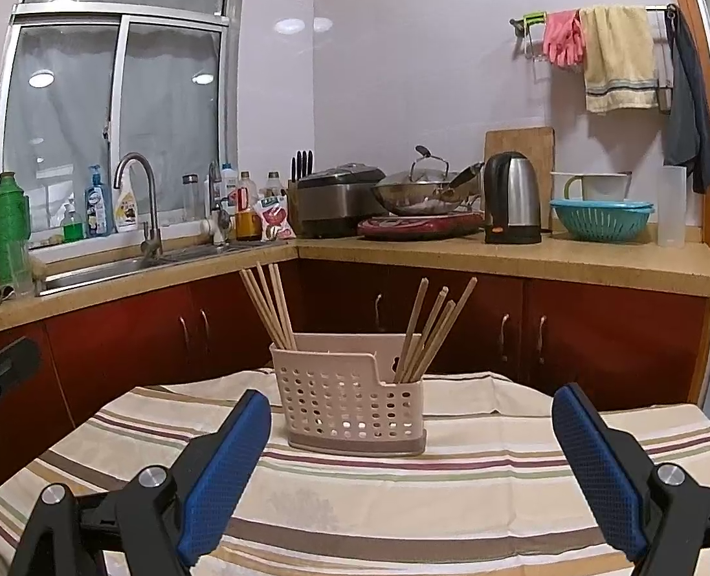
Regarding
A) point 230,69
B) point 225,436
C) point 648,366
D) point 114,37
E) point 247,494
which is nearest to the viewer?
point 225,436

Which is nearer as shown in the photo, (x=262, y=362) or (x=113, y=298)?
(x=113, y=298)

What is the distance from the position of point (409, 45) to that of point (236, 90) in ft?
2.545

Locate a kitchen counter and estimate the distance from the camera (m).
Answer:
(505, 256), 0.754 m

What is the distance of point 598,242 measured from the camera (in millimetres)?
860

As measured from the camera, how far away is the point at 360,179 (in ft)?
4.269

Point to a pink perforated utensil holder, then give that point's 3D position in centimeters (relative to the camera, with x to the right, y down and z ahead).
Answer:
(351,402), at (-0.6, 13.5, 45.8)

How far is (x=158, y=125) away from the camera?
1.511m

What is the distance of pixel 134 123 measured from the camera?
1.425m

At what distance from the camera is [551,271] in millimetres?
679

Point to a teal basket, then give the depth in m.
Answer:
[600, 218], 0.829 m

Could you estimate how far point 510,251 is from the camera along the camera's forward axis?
0.803m

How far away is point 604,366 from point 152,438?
804mm

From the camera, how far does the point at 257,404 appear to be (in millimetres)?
111

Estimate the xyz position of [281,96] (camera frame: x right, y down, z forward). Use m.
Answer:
(-0.378, -0.912, 1.731)

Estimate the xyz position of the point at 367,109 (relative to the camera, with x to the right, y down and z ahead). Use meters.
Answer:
(0.039, -0.787, 1.630)

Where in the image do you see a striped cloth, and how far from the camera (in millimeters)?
(408, 525), 346 millimeters

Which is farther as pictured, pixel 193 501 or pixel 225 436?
pixel 225 436

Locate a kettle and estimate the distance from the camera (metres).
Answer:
(513, 198), 0.869 metres

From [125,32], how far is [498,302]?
1.758 metres

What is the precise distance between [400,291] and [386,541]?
684 millimetres

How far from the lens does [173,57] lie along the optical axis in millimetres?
1495
